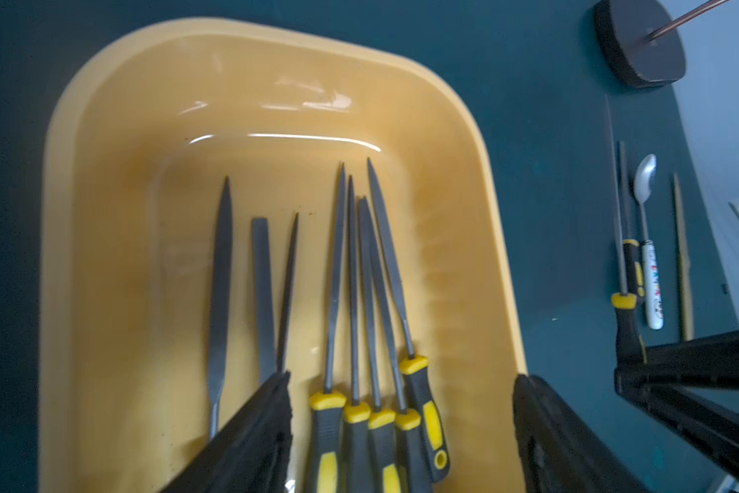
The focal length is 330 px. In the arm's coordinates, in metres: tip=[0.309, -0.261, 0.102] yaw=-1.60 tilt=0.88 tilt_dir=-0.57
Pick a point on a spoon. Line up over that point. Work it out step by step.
Spoon: pixel (647, 167)
Where the gripper would land: (316, 353)
Gap right in the picture ≈ 0.362 m
Gap up in the picture ≈ 0.159 m
Picture right, in the arm's axes = (cos(yaw), sin(yaw)) = (cos(-1.60), sin(-1.60)) = (-0.029, -1.000)
Picture up, in the arm's axes = (-sin(yaw), cos(yaw)) = (1.000, -0.029)
Move = gap right × picture right + gap up × picture up = 0.362 × (-0.029, -1.000) + 0.159 × (1.000, -0.029) = (0.149, -0.367) m
Goal = tip + move = (0.309, -0.261) + (0.149, -0.367) = (0.458, -0.628) m
Length of the move = √(0.149² + (-0.367)²) = 0.396 m
Lined up to begin with (within 0.02 m)? 0.396 ≥ 0.02, so no
